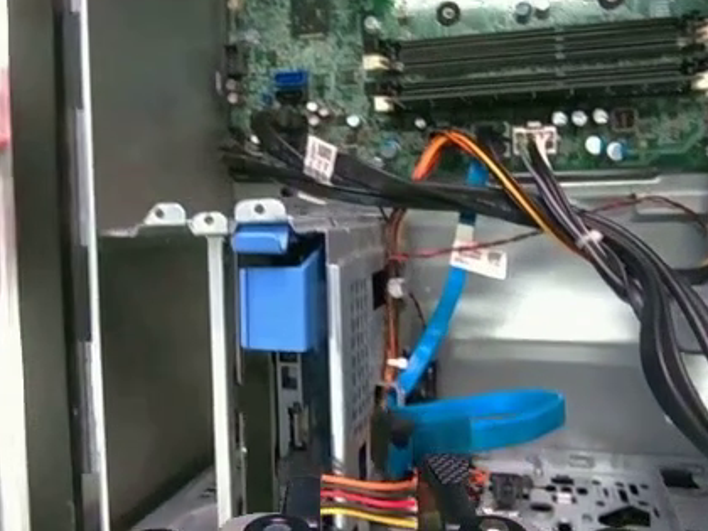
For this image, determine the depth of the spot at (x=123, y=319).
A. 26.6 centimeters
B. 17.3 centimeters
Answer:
A. 26.6 centimeters
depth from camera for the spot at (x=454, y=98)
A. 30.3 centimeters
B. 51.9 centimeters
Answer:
A. 30.3 centimeters
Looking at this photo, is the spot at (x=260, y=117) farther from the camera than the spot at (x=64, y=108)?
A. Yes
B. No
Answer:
A. Yes
